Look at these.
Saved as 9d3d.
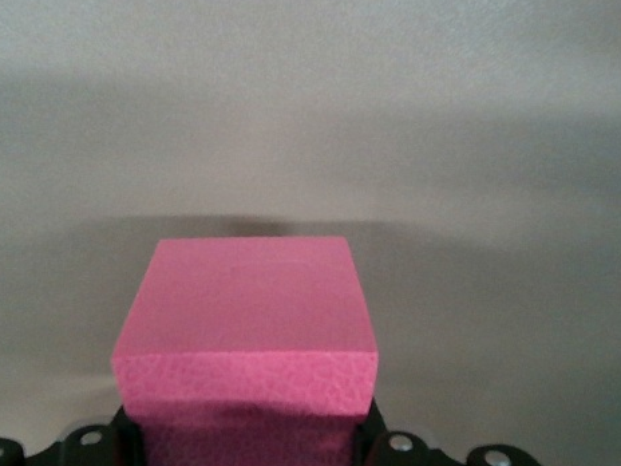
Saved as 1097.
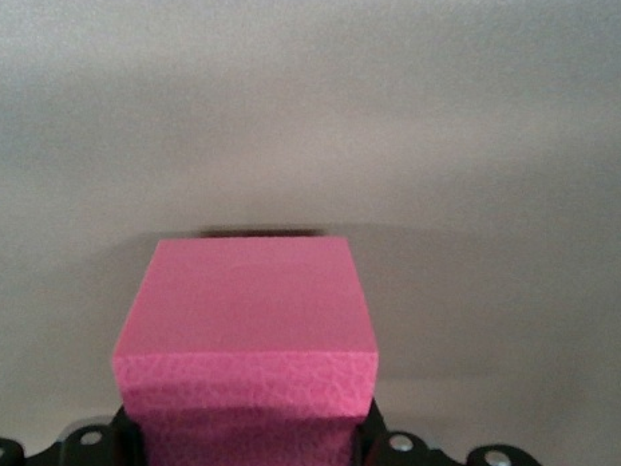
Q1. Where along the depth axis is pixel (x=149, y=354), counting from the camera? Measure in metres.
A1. ~0.113 m

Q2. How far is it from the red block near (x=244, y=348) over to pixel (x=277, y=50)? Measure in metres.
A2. ~0.090 m

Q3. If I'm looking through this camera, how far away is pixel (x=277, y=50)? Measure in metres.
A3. ~0.154 m

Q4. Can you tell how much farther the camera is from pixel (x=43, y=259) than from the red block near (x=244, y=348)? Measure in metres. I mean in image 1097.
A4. ~0.064 m

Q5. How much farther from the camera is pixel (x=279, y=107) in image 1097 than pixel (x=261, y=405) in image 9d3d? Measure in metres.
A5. 0.040 m

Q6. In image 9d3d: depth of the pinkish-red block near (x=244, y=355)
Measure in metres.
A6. ~0.115 m

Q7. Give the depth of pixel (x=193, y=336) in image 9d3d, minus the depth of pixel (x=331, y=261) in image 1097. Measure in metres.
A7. -0.031 m

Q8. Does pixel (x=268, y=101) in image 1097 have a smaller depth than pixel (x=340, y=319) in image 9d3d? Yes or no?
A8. no

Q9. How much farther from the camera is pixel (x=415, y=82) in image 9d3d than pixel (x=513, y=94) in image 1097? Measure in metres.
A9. 0.031 m

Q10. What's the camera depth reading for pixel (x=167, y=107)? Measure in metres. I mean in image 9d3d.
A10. ~0.190 m

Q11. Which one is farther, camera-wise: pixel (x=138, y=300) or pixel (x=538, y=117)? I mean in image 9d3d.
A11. pixel (x=538, y=117)

